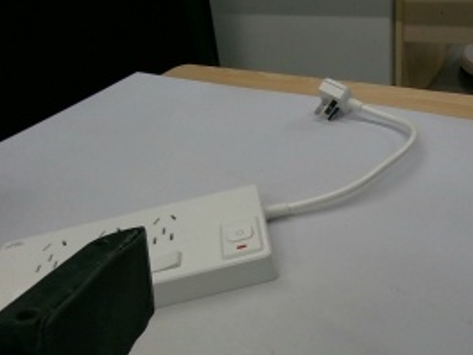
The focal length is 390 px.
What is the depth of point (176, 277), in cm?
25.8
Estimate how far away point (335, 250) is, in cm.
28.8
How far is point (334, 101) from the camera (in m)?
0.423
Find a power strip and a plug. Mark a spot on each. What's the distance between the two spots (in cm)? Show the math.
Power strip: pixel (210, 248), depth ≈ 27.3 cm
Plug: pixel (335, 103), depth ≈ 42.4 cm
Gap across the image ≈ 17.8 cm
Depth gap = 42.4 - 27.3 = 15.1 cm
Straight-line distance = √(gap across the image² + depth gap²) = √(17.8² + 15.1²) = 23.3 cm
